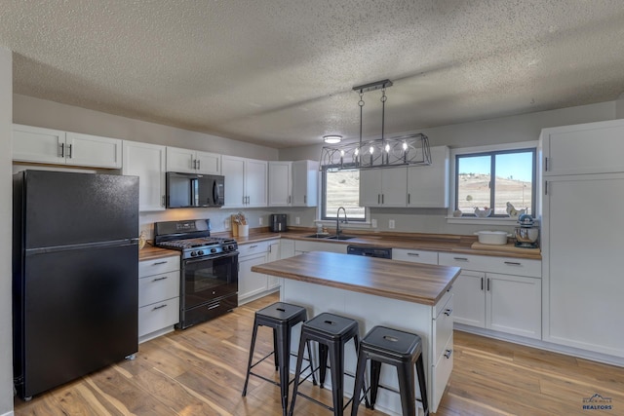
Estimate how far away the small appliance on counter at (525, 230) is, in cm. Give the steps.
Edges: (527, 213), (527, 247)
Physical size ≈ 35.3 cm
Size in pixels = 247 - 213 = 34 px
Focal length ≈ 300 px
Distance from the camera = focal length * physical size / size in pixels = 300 * 35.3 / 34 = 311.5 cm
